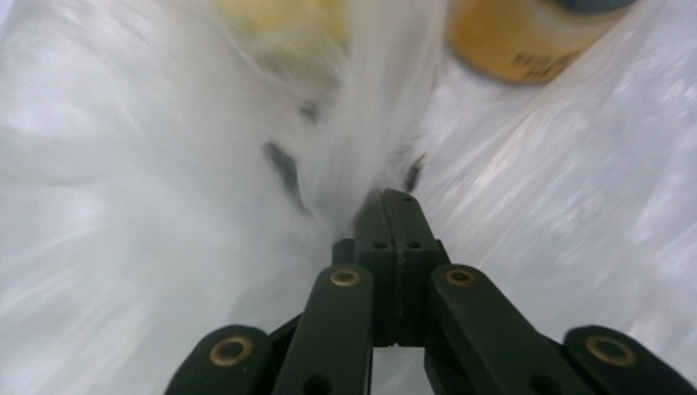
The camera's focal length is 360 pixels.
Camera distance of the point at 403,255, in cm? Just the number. 7.6
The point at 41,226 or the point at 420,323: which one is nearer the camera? point at 420,323
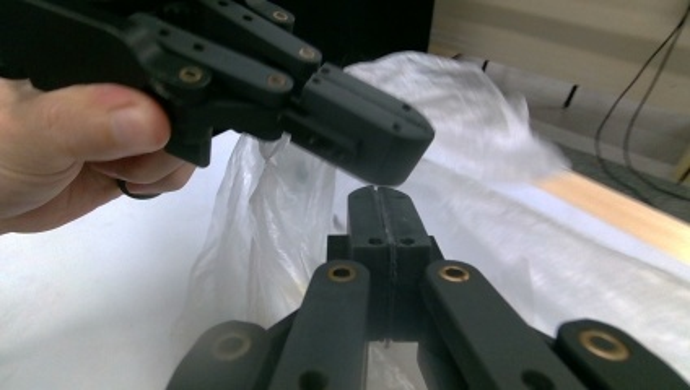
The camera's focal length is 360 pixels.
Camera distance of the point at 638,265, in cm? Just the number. 29.7
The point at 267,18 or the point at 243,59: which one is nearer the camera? point at 243,59
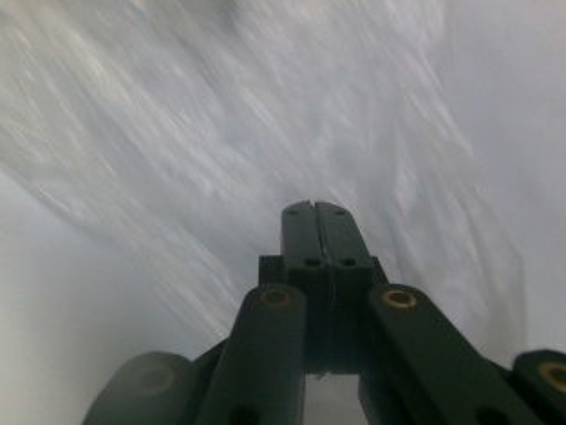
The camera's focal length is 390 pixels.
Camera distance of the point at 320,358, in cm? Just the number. 7.8
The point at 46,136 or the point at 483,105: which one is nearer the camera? point at 46,136
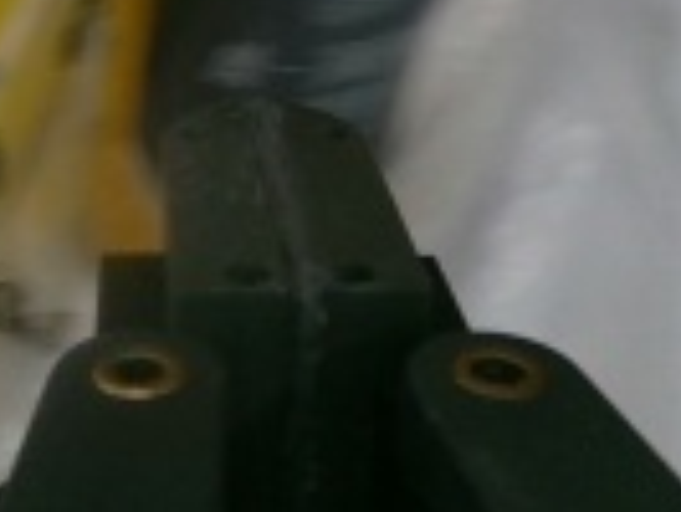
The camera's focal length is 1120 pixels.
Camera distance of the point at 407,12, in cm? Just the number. 15.3
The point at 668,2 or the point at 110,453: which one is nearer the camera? point at 110,453
